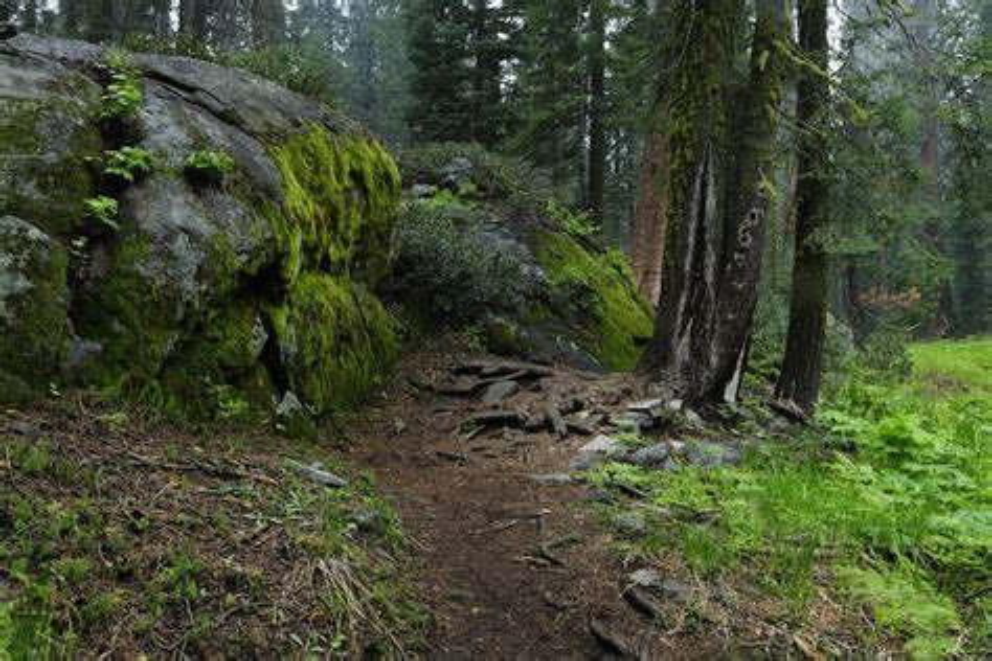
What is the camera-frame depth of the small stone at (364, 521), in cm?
428.9
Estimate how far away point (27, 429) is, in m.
3.744
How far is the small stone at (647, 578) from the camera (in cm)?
385.5
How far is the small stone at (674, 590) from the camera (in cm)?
374.2
